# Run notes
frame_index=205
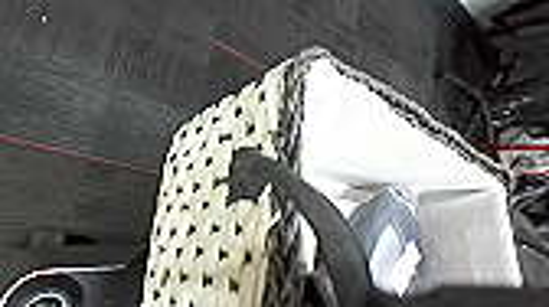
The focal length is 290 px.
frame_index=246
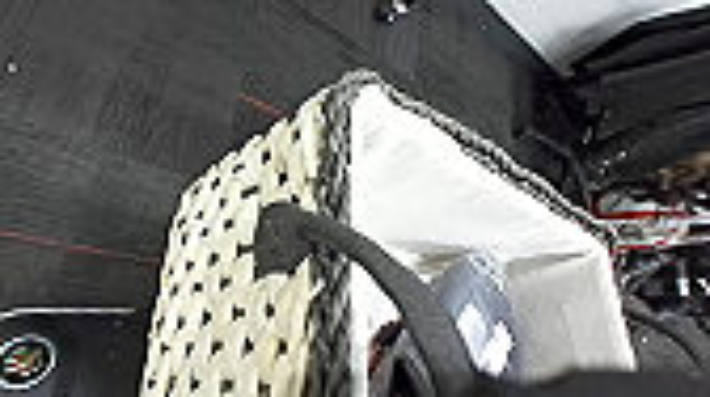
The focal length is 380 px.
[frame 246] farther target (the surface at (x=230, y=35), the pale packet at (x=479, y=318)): The surface at (x=230, y=35).
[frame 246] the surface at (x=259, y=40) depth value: 1007mm.
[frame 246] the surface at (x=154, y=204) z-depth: 768mm.
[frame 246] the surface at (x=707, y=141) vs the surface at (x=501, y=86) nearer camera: The surface at (x=707, y=141).
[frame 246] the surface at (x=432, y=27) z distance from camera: 1561mm.
